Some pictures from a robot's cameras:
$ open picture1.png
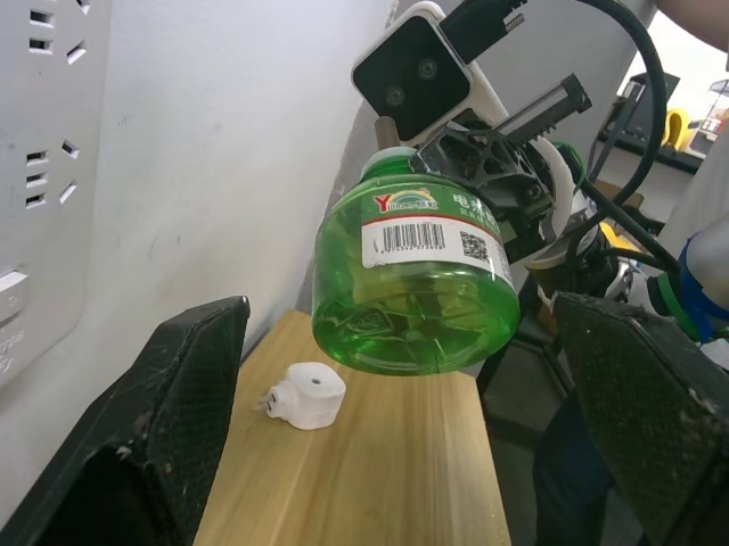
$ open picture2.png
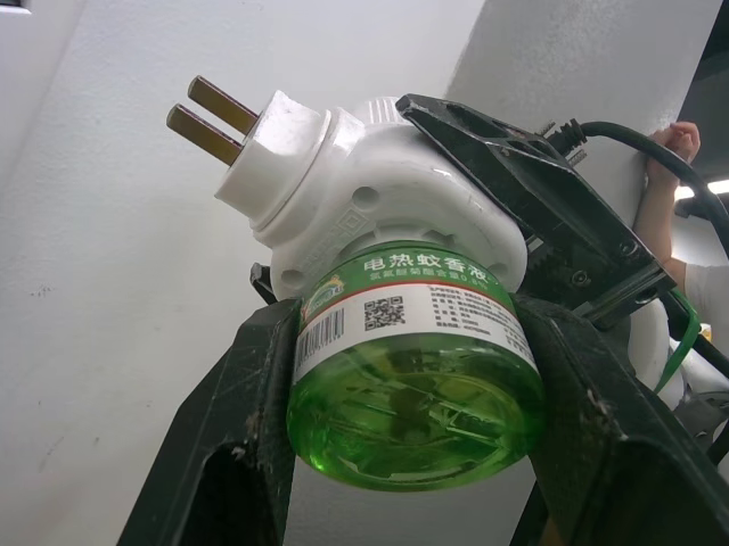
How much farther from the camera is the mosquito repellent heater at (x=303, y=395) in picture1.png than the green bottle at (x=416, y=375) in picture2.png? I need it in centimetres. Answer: 35.8 centimeters
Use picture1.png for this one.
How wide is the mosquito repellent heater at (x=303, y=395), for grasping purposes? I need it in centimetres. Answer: 6.5 centimeters
